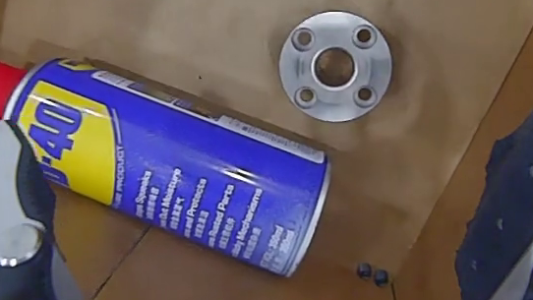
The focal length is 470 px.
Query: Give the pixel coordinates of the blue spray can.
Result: (168, 168)
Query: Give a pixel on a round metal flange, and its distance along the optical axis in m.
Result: (337, 67), 0.244 m
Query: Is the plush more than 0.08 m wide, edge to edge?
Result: not visible
